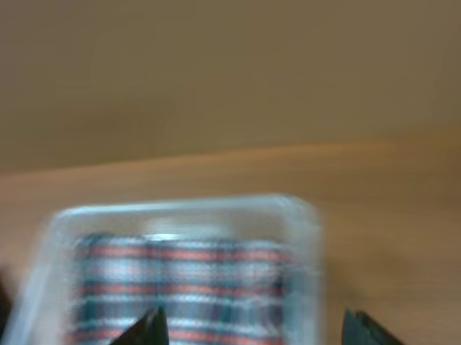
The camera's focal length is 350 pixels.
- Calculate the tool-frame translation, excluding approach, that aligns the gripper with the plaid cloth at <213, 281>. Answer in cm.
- Left 5.2 cm, then down 15.5 cm.
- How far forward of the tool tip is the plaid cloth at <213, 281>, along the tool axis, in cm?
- 21.4 cm.
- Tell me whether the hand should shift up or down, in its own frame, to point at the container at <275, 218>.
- Down.
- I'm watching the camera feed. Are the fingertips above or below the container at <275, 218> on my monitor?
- Below.
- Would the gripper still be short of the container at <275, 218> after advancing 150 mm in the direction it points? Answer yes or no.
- Yes.
